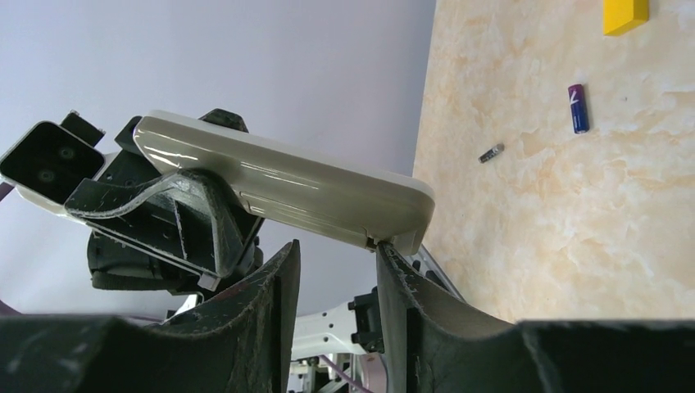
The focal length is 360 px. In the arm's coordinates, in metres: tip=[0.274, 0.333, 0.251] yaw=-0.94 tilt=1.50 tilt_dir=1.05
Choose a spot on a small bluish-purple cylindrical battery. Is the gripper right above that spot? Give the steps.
Small bluish-purple cylindrical battery: pixel (578, 100)
Going straight down, the gripper lands at: (350, 248)
Offset right in the image ≈ -0.084 m (measured in the arm's xy plane; from this camera angle, the point appears right of the landing spot)
Offset up in the image ≈ 0.147 m
Image right, in the arm's axes = (cos(yaw), sin(yaw)) = (cos(-0.94), sin(-0.94)) = (0.590, -0.808)
Image up, in the arm's axes = (-sin(yaw), cos(yaw)) = (0.808, 0.590)
Move = offset right · image right + offset up · image up = -0.084 · (0.590, -0.808) + 0.147 · (0.808, 0.590) = (0.069, 0.155) m
Target = tip + move = (0.274, 0.333) + (0.069, 0.155) = (0.343, 0.488) m
Length of the move = √(0.069² + 0.155²) = 0.170 m
Lined up (within 0.02 m)? 0.170 ≥ 0.02, so no
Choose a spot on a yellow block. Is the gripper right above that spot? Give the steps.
Yellow block: pixel (629, 16)
Going straight down, the gripper lands at: (350, 248)
Offset right in the image ≈ -0.022 m (measured in the arm's xy plane; from this camera angle, the point appears right of the landing spot)
Offset up in the image ≈ 0.178 m
Image right, in the arm's axes = (cos(yaw), sin(yaw)) = (cos(-0.94), sin(-0.94)) = (0.590, -0.808)
Image up, in the arm's axes = (-sin(yaw), cos(yaw)) = (0.808, 0.590)
Move = offset right · image right + offset up · image up = -0.022 · (0.590, -0.808) + 0.178 · (0.808, 0.590) = (0.131, 0.123) m
Target = tip + move = (0.274, 0.333) + (0.131, 0.123) = (0.405, 0.456) m
Length of the move = √(0.131² + 0.123²) = 0.180 m
Lined up (within 0.02 m)? 0.180 ≥ 0.02, so no
